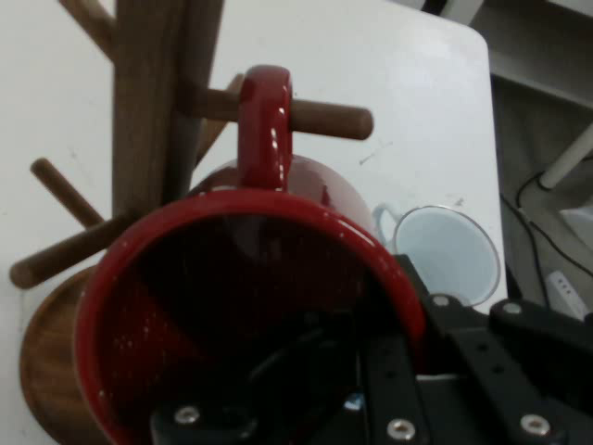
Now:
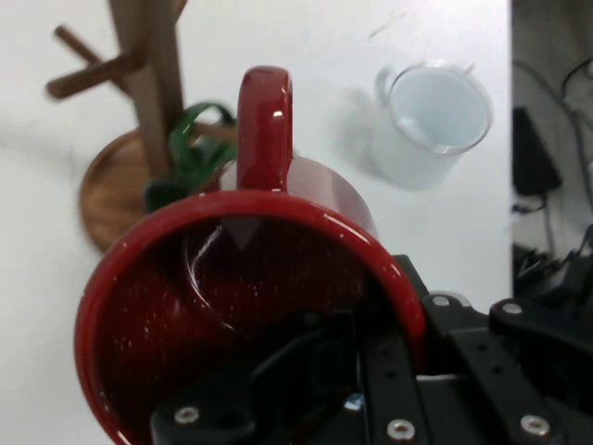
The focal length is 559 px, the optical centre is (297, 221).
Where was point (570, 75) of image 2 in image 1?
[523, 187]
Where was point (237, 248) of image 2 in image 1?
moved
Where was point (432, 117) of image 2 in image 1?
[431, 255]
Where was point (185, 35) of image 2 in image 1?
hidden
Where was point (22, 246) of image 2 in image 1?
out of view
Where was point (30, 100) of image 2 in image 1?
out of view
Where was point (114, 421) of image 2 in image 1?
on the gripper
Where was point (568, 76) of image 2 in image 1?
[522, 188]
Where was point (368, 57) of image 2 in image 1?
[358, 185]
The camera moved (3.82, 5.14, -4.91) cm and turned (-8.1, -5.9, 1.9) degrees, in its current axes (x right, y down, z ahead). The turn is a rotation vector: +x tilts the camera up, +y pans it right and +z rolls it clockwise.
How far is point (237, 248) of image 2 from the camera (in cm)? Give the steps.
Same point in image 1: it moved, so can't triangulate
Depth by eye ~ 20.6 cm
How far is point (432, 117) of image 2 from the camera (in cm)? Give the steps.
Same point in image 1: (431, 255)
Lens distortion: small
Without the rotation = (431, 255) rotated by (8.1, 5.9, -1.9) degrees = (494, 170)
Parallax in x = 494 - 432 = 62 px
Pixels from centre = 494 - 297 = 197 px
Depth = (focal length * move right - pixels from centre * move ahead) / parallax = (559 * 3.82 - 197 * (-4.91)) / 62 = (2135.38 - (-967.27)) / 62 = 3102.65 / 62 = 50.0 cm
